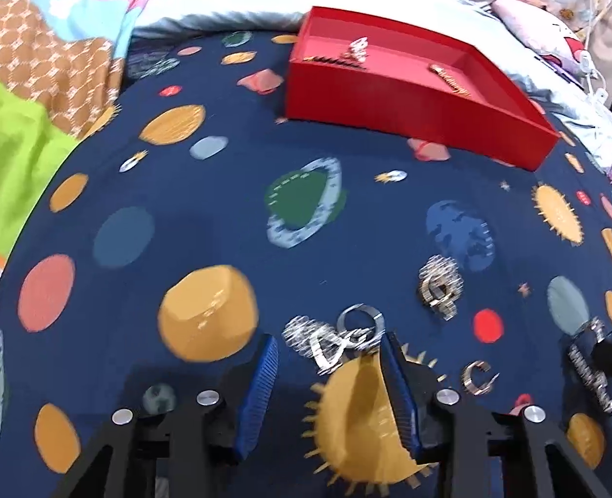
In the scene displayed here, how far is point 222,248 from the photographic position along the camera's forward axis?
0.150m

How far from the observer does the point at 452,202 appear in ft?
0.609

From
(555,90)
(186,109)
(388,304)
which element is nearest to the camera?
(388,304)

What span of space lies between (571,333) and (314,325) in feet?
0.580

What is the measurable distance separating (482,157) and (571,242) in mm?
111

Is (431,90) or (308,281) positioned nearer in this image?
(308,281)

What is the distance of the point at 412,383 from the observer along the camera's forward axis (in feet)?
0.262

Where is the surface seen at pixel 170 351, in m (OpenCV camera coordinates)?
(-0.061, 0.045, 0.119)

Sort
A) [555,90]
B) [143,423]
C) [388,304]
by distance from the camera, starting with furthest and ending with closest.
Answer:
1. [555,90]
2. [388,304]
3. [143,423]

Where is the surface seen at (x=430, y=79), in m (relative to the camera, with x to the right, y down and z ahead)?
(0.148, -0.211, 0.303)

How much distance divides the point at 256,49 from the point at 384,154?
234mm

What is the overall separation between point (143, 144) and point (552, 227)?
0.332 metres

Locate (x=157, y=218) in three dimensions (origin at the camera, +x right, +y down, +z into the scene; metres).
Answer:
(-0.085, -0.018, 0.157)

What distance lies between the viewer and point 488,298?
0.488ft

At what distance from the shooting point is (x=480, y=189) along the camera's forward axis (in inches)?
7.76

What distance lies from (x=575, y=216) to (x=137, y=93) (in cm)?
45.0

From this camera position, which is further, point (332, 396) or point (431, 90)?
point (431, 90)

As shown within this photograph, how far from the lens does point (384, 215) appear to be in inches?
6.77

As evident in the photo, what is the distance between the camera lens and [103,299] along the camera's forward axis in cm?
12.7

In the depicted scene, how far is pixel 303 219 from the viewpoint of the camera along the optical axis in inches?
6.47

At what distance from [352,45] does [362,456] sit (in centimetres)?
40.4

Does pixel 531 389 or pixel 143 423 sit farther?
pixel 531 389

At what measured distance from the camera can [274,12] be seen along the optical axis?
31.8 cm
